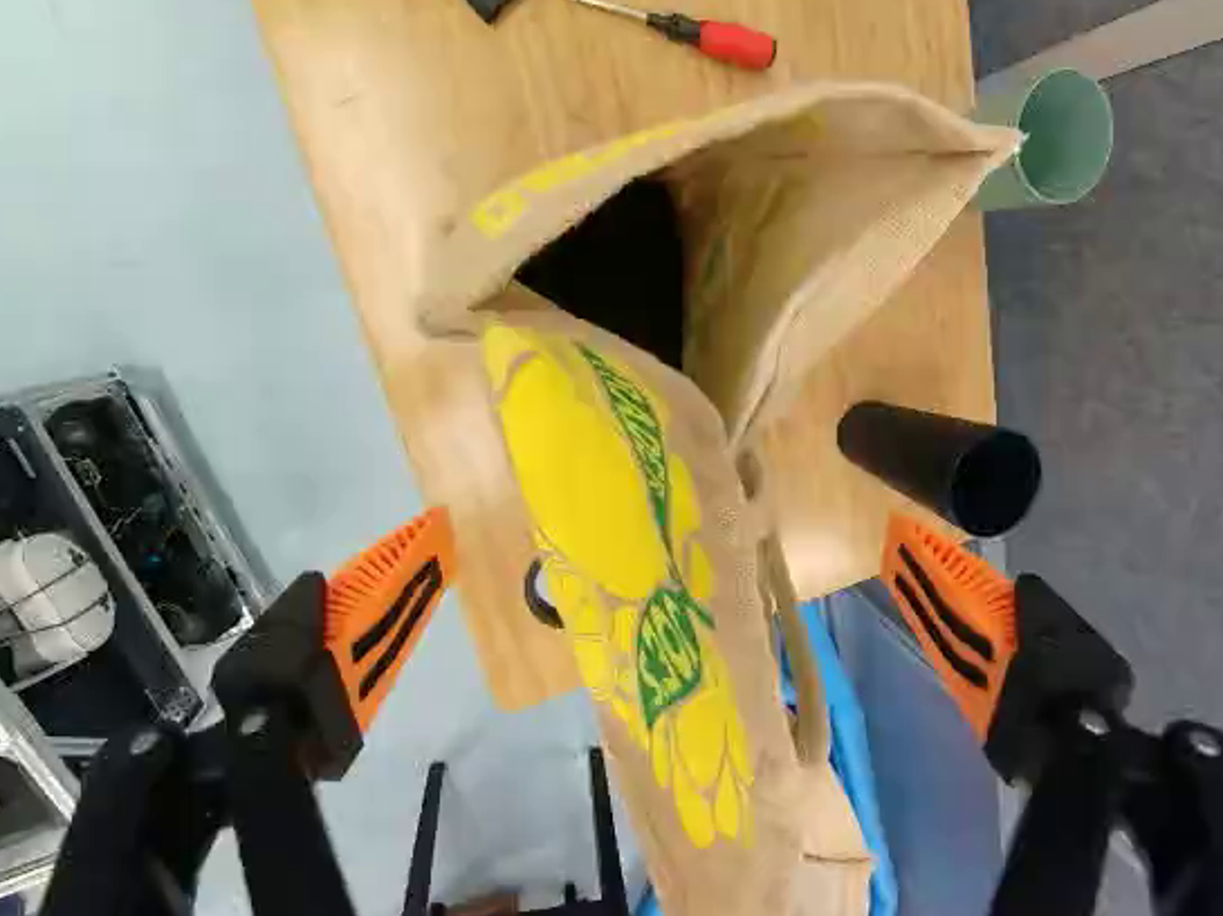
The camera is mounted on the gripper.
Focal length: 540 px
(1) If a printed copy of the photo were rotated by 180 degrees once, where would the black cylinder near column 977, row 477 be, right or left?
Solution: left
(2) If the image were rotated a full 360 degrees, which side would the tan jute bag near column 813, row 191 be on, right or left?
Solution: right
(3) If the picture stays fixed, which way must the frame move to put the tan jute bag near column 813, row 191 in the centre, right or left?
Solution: right
